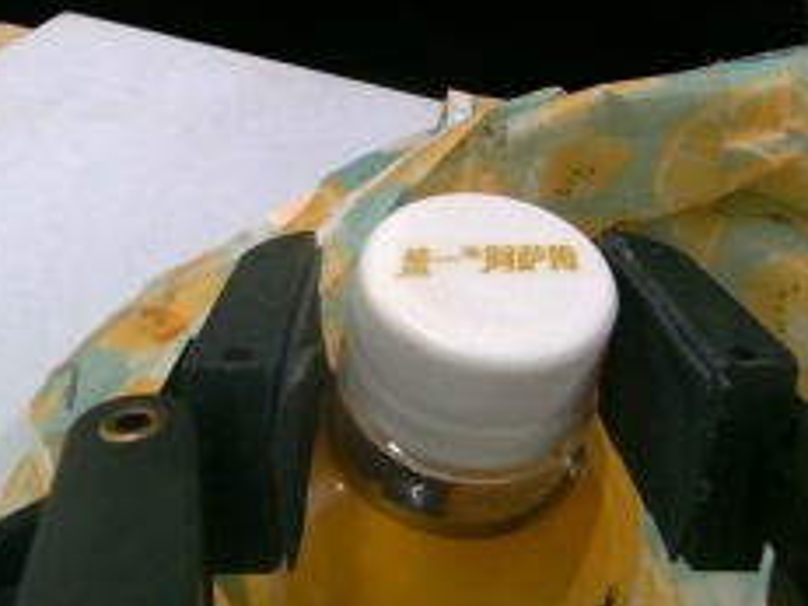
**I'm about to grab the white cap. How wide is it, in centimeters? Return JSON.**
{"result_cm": 2.3}

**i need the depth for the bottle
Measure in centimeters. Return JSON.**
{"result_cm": 7.8}

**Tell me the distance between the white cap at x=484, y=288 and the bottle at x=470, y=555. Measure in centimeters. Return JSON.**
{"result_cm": 2.9}

